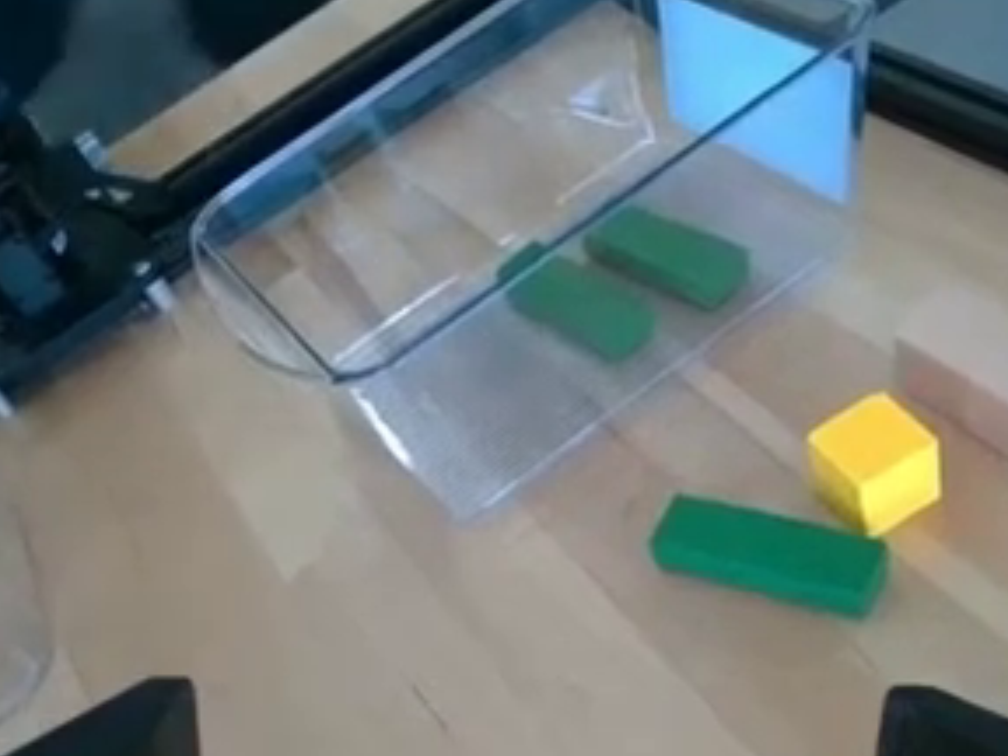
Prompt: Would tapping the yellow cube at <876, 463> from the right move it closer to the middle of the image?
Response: yes

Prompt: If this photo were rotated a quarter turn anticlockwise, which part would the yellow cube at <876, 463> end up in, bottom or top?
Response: top

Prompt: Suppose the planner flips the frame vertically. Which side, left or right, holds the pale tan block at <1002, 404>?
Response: right

